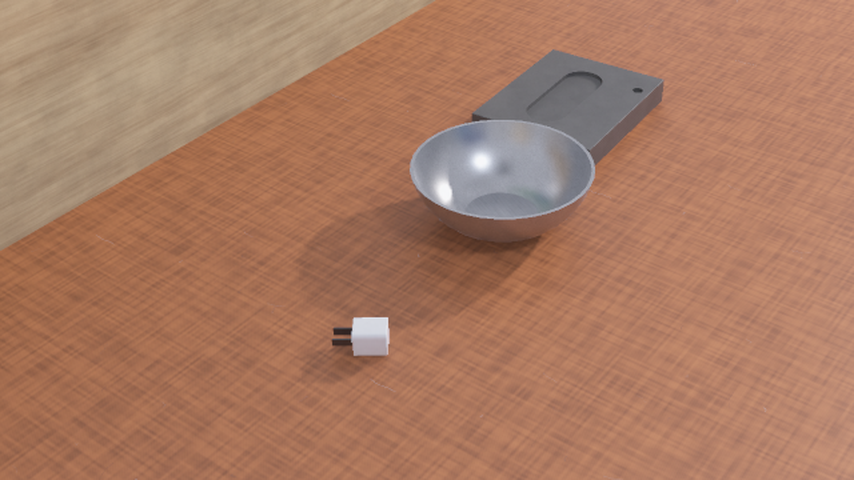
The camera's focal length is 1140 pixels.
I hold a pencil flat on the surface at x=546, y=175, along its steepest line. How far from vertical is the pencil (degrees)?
~44°
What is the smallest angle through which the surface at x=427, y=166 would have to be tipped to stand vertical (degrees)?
~25°
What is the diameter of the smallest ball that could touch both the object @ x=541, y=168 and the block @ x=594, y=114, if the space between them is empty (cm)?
~3.3 cm
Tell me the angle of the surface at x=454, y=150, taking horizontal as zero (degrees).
~63°
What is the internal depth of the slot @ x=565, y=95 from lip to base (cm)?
~0.4 cm
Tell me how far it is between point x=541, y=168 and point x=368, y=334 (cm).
~27.0 cm
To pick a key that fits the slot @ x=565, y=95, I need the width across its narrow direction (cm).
~4.1 cm
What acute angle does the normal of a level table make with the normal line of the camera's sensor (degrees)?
~54°
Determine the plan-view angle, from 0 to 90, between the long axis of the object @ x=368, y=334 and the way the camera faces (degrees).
~89°
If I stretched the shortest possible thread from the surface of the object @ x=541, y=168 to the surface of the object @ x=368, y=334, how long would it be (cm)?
~11.2 cm
